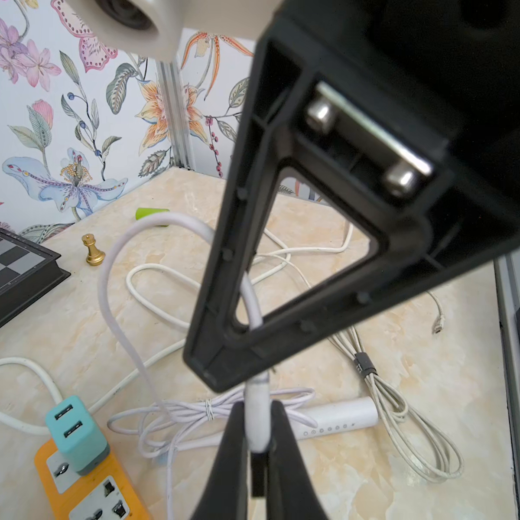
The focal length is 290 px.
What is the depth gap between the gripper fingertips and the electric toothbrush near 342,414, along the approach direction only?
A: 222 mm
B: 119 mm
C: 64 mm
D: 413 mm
B

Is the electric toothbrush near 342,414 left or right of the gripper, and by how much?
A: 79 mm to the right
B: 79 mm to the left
A

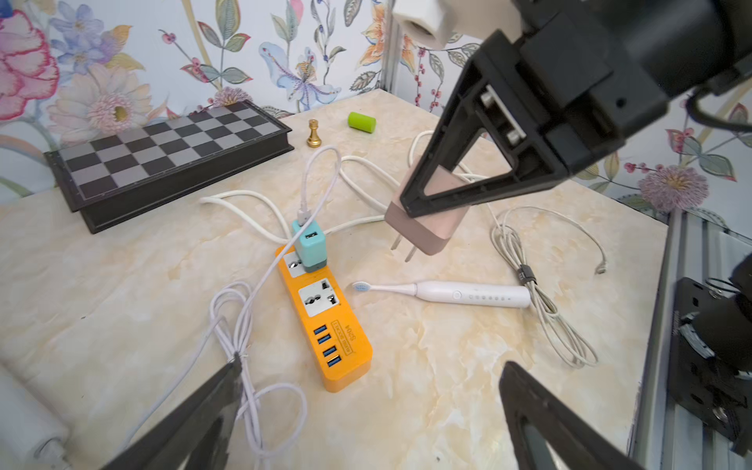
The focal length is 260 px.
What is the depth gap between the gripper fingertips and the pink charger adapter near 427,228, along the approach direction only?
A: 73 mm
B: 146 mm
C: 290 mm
A

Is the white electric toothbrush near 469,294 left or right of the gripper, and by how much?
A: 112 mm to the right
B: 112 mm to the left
A

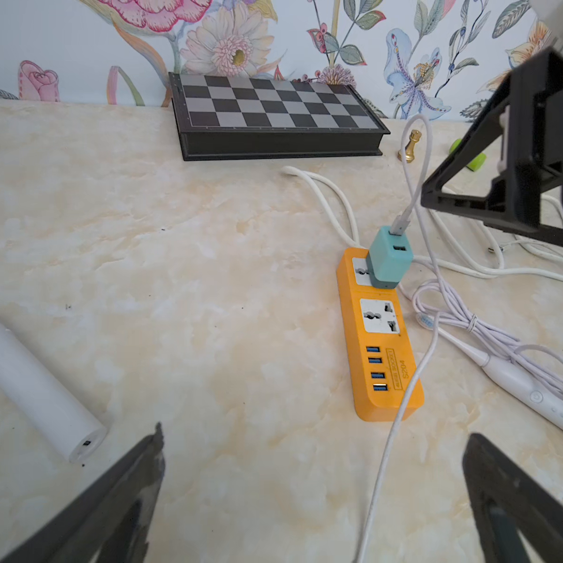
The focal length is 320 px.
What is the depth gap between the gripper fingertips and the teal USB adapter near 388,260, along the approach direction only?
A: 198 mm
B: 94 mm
A

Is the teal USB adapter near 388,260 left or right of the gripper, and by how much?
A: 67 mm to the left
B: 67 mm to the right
B

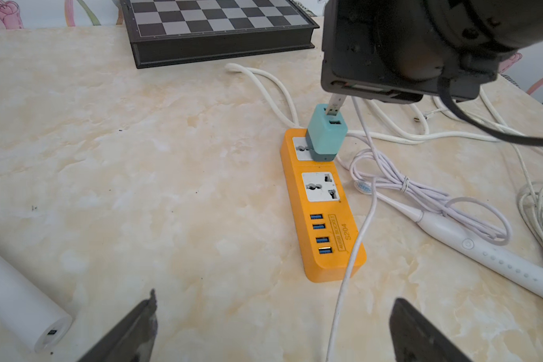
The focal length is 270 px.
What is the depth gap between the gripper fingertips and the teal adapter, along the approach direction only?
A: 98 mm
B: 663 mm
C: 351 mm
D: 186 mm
D

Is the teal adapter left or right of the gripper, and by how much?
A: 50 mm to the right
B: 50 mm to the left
A

